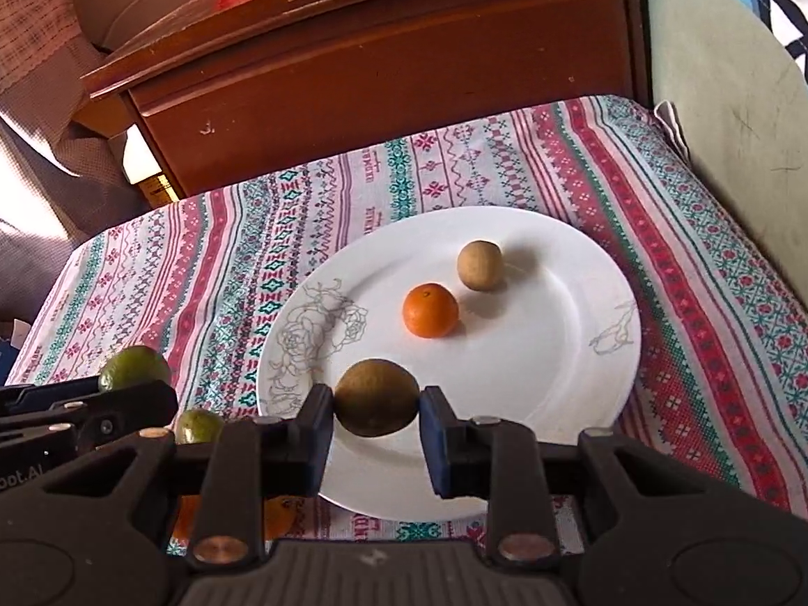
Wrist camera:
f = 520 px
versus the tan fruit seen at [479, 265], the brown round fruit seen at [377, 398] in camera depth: closer
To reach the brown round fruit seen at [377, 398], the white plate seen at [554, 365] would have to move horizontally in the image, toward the left.
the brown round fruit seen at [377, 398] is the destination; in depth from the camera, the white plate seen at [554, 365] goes closer
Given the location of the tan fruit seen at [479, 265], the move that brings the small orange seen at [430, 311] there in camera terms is 1in to the right, 1in up and 1in forward.
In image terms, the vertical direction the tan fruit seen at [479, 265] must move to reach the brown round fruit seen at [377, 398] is down.
